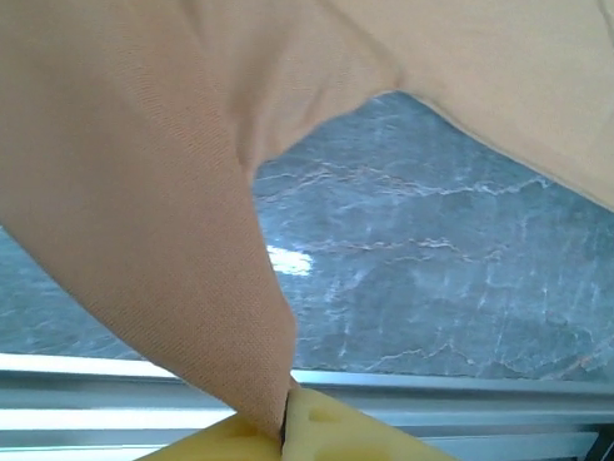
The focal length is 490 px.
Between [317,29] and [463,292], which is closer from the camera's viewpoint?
[317,29]

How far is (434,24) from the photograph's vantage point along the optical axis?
174 millimetres

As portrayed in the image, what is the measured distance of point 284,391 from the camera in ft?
0.256

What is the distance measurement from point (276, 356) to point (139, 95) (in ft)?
0.216

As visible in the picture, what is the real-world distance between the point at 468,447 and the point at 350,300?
0.154 m

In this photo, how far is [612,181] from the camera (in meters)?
0.250

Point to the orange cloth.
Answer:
(158, 186)

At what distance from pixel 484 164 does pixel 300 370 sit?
0.116 metres

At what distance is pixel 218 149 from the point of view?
0.117 meters

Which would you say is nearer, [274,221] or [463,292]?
[274,221]

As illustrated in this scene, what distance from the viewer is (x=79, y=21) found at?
4.10 inches

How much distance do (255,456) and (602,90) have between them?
0.226m

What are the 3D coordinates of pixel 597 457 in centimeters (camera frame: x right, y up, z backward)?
(20.9, -16.4, -36.3)

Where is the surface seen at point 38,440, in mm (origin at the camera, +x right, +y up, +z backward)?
(-97, -76, -170)

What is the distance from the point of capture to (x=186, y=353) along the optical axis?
8.1 cm

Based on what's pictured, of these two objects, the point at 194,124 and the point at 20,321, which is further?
the point at 20,321

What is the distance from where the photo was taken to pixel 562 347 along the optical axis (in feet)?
0.962

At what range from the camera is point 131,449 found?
189 millimetres
